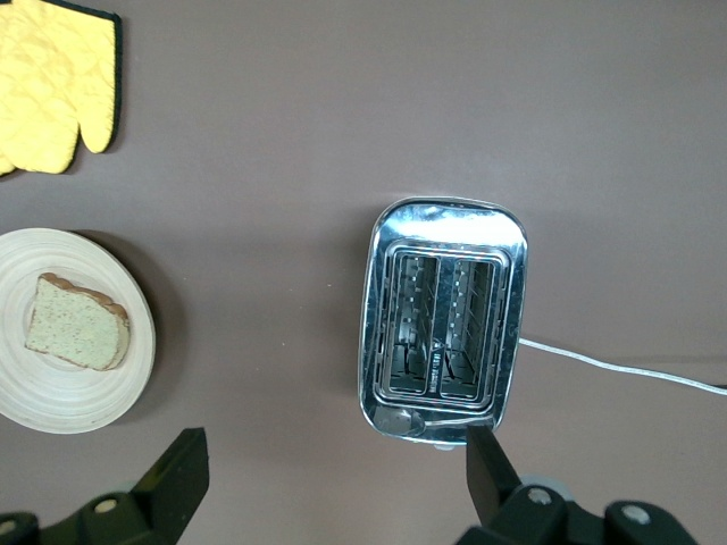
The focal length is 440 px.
[request] How far does the camera sit from the toaster at (446, 319) in inches?
[reply] 16.8 inches
[request] What's the camera depth reading for the plate at (67, 399) in inches?
[reply] 25.6 inches
[request] From the camera's point of view, is point (59, 53) more than 40 inches away? Reply YES or NO.
[reply] NO
[request] If you measured straight from the plate at (67, 399) to the toaster at (446, 319) with a ruler, what would you get in inches?
[reply] 23.1 inches
